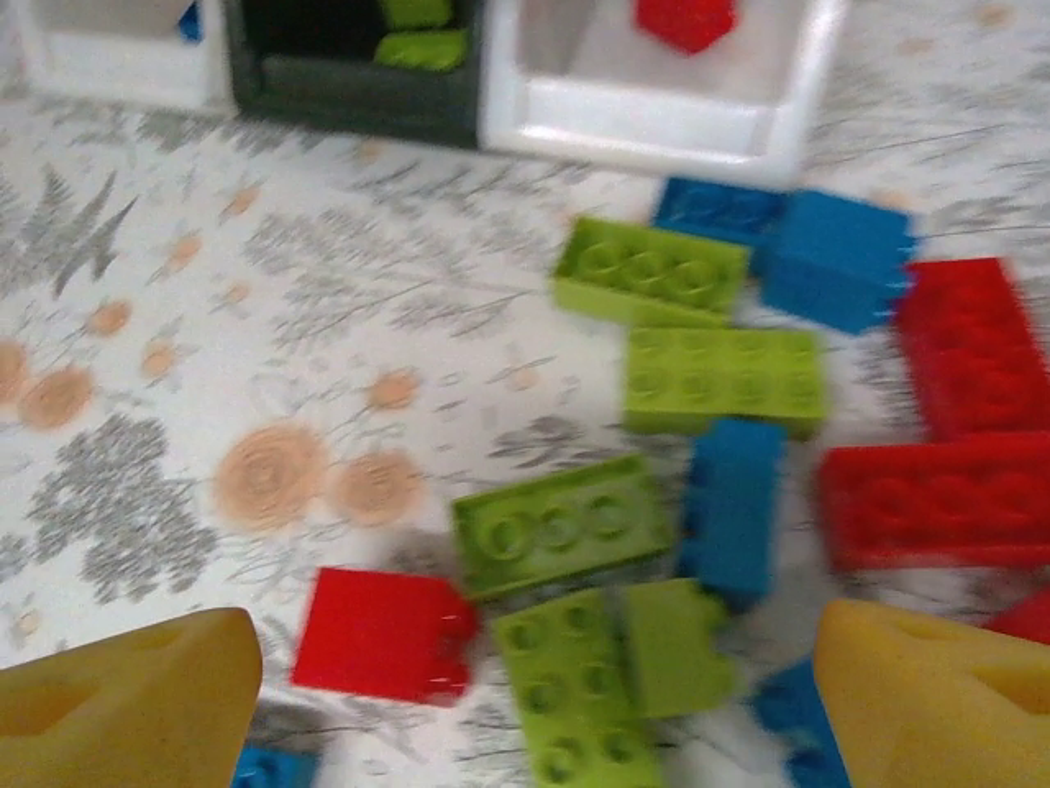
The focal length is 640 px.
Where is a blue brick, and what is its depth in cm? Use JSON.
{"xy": [730, 491], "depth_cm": 17.5}
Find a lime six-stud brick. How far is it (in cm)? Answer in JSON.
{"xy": [691, 376], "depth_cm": 20.5}
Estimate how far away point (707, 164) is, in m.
0.23
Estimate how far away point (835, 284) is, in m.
0.21
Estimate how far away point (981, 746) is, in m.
0.06
